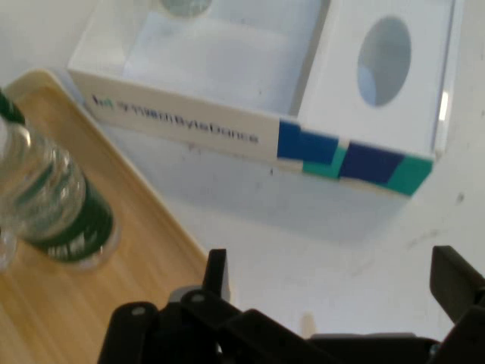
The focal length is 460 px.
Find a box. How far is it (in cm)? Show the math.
Location: (334, 89)
Edge pixels: (84, 97), (452, 97)
Size in the image = 452 - 84 = 368 px
Physical size: about 30.6 cm
Depth = focal length * physical size / size in the image = 460 * 30.6 / 368 = 38.2 cm
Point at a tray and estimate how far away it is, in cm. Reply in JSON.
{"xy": [56, 307], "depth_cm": 37.3}
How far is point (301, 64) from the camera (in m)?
0.458
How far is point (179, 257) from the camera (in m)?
0.383
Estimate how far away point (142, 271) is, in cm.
38.1
